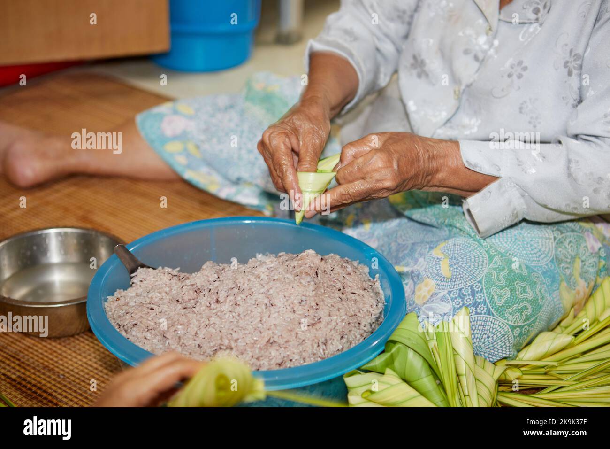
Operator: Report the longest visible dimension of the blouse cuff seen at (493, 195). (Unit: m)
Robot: 0.12 m
